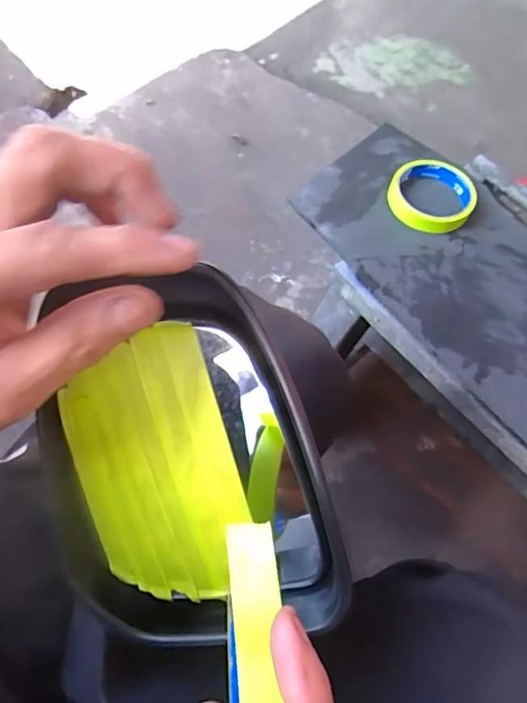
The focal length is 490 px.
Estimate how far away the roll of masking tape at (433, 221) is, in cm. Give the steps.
Edges: (386, 196), (477, 196)
Actual size ≈ 9.9 cm
Size in the image = 477 − 386 = 91 px
Distance from the camera = focal length × actual size ÷ size in the image = 490 × 9.9 ÷ 91 = 53.3 cm
